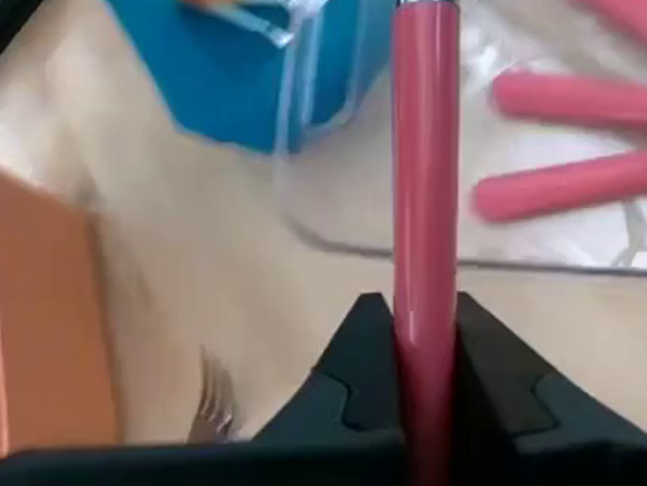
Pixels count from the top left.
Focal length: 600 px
For my depth test, please say which of the spot at 636,387 and the spot at 364,396 is the farther object. Tell me briefly.

The spot at 636,387 is the more distant one.

Please identify which of the spot at 622,183 and the red-handled silver fork at 423,157 is nearest the camera. Tell me briefly.

The red-handled silver fork at 423,157 is closer to the camera.

What's the distance to the spot at 554,219 from the camera position, in cm? Tell me briefly.

Approximately 24.8 cm.

From this vantage point, how far off is the spot at 87,387, in cm? Tell me briefly.

The spot at 87,387 sits about 32.8 cm away.

